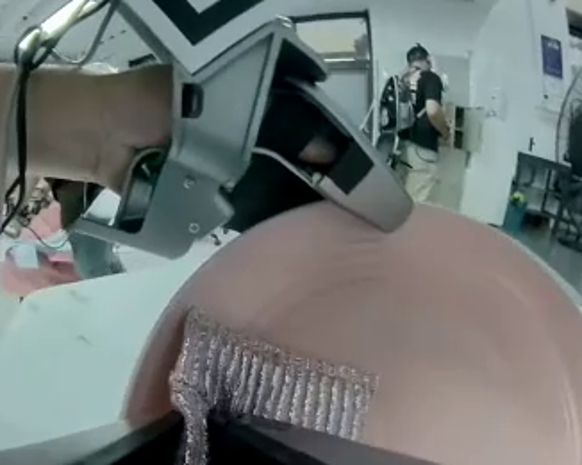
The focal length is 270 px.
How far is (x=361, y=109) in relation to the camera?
3394 mm

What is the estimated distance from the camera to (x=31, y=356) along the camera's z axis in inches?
6.06

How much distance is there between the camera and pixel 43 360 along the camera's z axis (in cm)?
15.6

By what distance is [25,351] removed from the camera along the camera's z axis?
15.6cm

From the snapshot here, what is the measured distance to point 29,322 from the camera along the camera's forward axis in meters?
0.187

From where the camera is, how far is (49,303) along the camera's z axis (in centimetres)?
21.9

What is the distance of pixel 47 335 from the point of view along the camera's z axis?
0.592 feet

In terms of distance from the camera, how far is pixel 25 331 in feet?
0.573

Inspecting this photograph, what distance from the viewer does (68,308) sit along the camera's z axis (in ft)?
0.725
